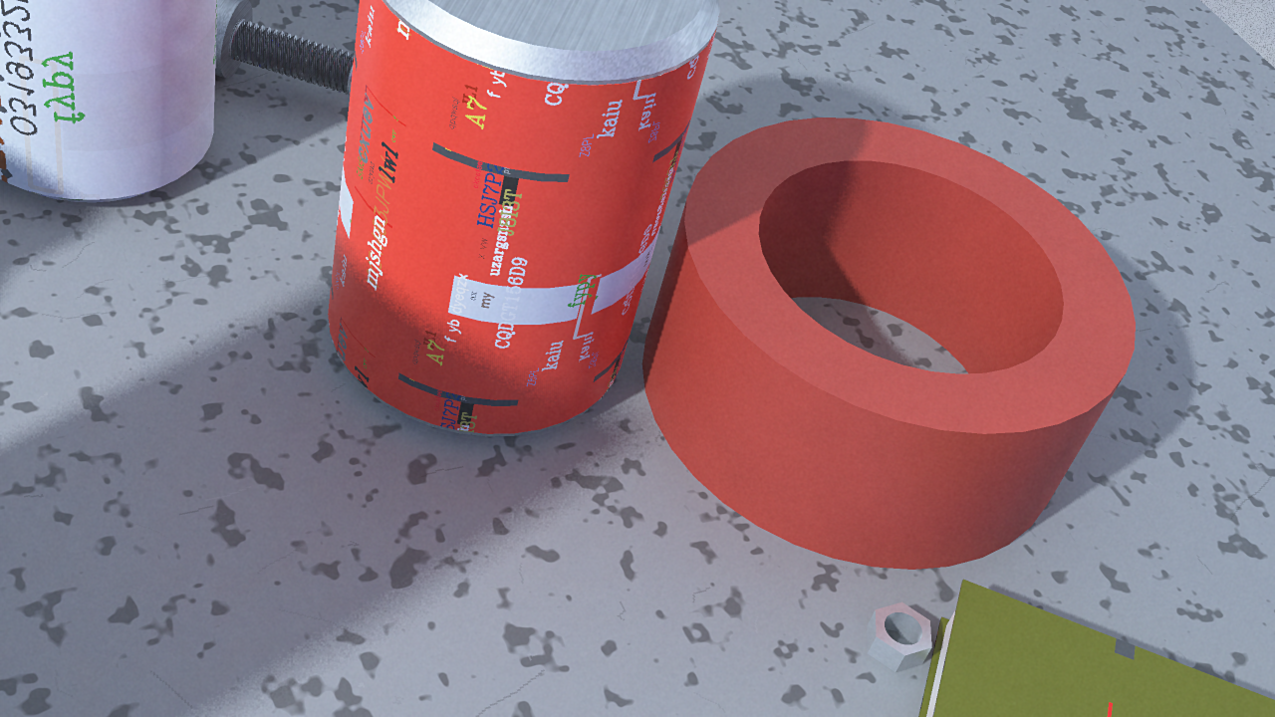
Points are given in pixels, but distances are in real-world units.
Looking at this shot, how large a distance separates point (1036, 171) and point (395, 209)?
249 millimetres

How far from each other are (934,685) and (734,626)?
0.150 ft

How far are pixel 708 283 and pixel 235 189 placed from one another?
0.140m

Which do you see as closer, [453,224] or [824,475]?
[453,224]

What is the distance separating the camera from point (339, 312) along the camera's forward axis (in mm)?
374

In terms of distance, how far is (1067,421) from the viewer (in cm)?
35.3

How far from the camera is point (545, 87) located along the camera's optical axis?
304mm

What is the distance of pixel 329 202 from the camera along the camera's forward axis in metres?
0.426

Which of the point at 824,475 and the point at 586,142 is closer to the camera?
the point at 586,142

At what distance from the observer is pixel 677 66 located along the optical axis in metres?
0.315

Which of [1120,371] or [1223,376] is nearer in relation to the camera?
[1120,371]

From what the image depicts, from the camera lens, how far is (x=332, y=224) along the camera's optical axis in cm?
42.0

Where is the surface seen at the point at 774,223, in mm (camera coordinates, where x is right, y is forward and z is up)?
(35, 406, 34)

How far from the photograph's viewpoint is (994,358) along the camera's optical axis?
41.9 cm

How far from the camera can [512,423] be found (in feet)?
1.218

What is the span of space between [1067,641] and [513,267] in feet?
0.480

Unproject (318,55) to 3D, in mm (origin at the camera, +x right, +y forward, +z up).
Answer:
(-89, 445, 85)
